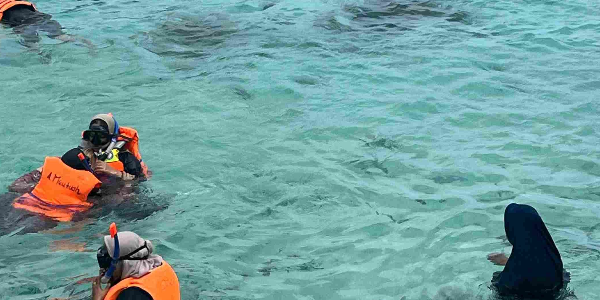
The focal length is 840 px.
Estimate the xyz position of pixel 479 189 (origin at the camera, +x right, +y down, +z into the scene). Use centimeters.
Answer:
(194, 43, 930)

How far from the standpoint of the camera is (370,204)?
8970 mm

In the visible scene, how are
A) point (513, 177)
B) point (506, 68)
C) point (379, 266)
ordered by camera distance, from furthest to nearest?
1. point (506, 68)
2. point (513, 177)
3. point (379, 266)

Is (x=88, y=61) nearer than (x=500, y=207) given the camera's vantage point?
No

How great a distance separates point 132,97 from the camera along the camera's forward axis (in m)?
11.6

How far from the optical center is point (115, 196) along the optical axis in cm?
880

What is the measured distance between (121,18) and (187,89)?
3.40 metres

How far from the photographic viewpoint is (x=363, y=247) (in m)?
8.16

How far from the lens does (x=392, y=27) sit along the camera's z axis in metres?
14.2

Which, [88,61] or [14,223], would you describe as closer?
[14,223]

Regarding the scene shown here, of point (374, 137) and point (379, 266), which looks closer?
point (379, 266)

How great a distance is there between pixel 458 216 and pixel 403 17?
21.6ft

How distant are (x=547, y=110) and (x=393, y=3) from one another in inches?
192

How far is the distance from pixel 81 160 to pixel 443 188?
3.91 m

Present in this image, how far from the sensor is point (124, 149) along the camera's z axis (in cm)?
894

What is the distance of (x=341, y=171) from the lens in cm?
963

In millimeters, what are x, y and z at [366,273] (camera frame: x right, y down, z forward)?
(606, 1133, 7753)

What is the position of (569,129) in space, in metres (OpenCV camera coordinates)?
(3.30, -0.25, 10.65)

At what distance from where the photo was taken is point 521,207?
6830 mm

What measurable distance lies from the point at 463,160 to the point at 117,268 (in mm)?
5118

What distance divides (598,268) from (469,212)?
1431 mm

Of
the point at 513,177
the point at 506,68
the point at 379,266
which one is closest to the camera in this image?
the point at 379,266

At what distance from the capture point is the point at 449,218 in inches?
342
